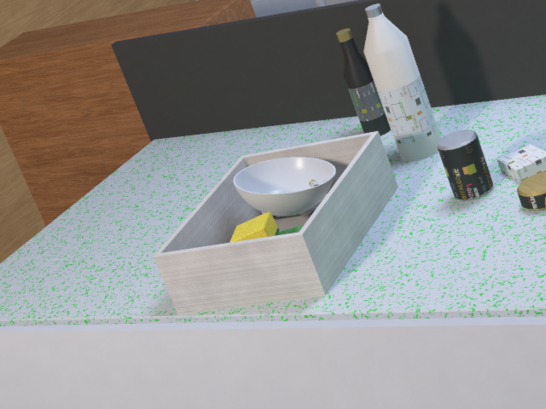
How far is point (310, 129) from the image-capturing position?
3.433 metres

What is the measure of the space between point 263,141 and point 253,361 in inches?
45.26

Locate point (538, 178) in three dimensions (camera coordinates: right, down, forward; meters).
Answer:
(0.457, -0.045, 2.680)

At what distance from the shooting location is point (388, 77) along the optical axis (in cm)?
298.4

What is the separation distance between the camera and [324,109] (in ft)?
11.303

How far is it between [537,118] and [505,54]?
173 millimetres

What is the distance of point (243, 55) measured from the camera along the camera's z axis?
349.0cm

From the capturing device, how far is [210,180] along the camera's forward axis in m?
3.366

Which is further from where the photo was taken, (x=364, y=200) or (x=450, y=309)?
(x=364, y=200)

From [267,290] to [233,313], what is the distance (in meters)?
0.077

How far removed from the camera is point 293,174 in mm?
2975

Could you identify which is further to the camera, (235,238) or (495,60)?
(495,60)

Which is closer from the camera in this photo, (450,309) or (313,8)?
(450,309)

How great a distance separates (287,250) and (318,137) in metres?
0.781

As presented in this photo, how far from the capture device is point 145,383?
8.374ft

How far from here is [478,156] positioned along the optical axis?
2.760 metres

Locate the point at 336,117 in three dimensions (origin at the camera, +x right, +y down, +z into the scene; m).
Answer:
(0.140, -0.193, 3.438)
